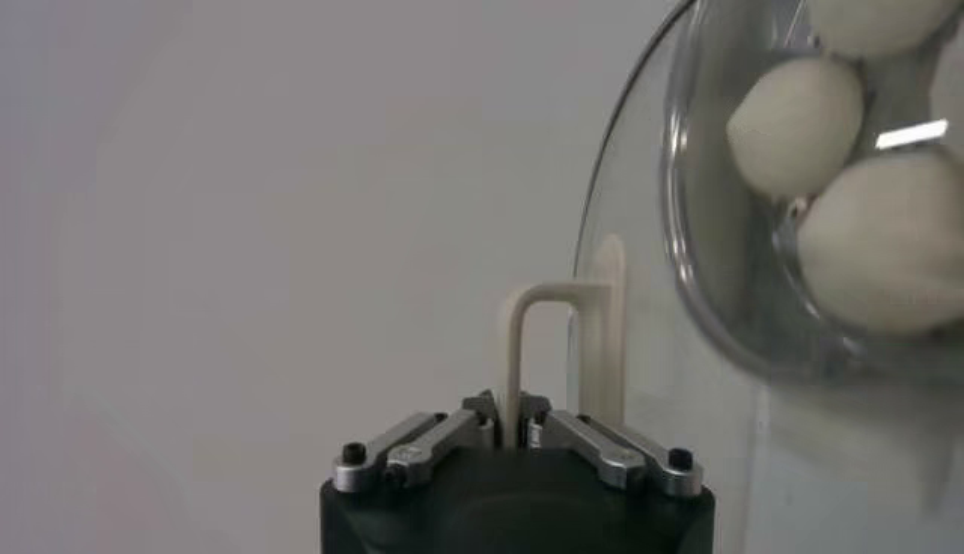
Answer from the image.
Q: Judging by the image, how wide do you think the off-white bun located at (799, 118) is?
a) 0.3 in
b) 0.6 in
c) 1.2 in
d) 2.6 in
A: d
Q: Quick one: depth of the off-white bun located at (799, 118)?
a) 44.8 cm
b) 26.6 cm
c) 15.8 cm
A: b
